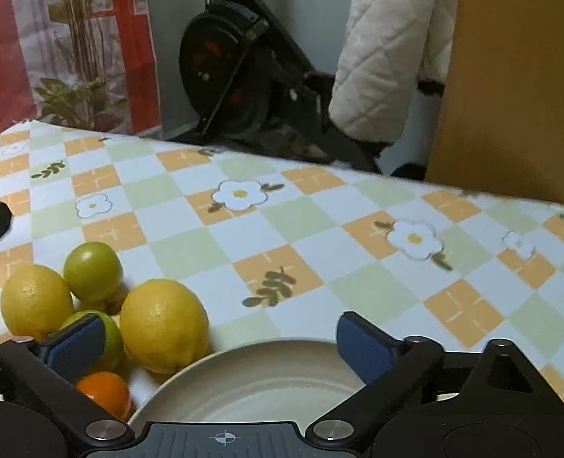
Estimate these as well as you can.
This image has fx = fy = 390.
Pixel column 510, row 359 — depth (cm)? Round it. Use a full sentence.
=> Pixel column 510, row 359 sits 8 centimetres from the camera.
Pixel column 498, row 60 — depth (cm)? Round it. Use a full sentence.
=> Pixel column 498, row 60 sits 41 centimetres from the camera.
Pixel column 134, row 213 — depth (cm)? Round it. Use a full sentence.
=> Pixel column 134, row 213 sits 36 centimetres from the camera.
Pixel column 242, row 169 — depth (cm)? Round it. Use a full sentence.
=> Pixel column 242, row 169 sits 43 centimetres from the camera.
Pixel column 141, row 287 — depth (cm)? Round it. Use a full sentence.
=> Pixel column 141, row 287 sits 23 centimetres from the camera.
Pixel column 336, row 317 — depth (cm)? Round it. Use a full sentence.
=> Pixel column 336, row 317 sits 28 centimetres from the camera.
